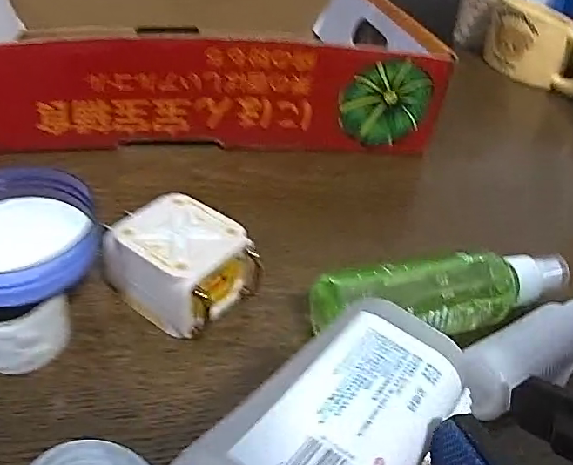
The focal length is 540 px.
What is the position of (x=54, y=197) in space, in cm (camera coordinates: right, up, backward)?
(-8.9, 1.4, -19.3)

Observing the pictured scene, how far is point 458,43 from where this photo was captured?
566 millimetres

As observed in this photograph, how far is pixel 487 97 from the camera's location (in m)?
0.450

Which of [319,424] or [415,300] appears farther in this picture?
[415,300]

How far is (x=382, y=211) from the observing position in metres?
0.280

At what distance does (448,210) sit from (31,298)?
0.222m

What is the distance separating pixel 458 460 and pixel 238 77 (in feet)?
0.745

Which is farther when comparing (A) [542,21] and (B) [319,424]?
(A) [542,21]

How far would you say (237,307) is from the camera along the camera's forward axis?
21.2 centimetres

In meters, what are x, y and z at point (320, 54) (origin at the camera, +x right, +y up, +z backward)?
(0.020, 0.095, -0.276)

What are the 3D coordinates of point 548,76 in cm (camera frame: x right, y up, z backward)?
(27.9, 16.3, -50.1)

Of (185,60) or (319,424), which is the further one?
(185,60)

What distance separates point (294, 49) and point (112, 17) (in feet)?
0.835

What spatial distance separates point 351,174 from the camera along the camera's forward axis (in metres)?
0.305

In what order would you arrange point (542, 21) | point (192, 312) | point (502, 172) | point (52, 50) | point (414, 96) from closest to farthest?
1. point (192, 312)
2. point (52, 50)
3. point (414, 96)
4. point (502, 172)
5. point (542, 21)

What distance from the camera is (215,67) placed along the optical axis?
0.269 meters

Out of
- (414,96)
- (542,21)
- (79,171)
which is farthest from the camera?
(542,21)

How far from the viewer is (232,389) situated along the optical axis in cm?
18.1

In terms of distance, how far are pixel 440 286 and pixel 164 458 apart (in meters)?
0.117

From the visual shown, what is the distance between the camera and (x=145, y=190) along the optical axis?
0.266 meters

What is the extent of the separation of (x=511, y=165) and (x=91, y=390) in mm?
305

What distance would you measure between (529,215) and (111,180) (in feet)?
0.794

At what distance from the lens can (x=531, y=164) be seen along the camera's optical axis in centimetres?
36.0
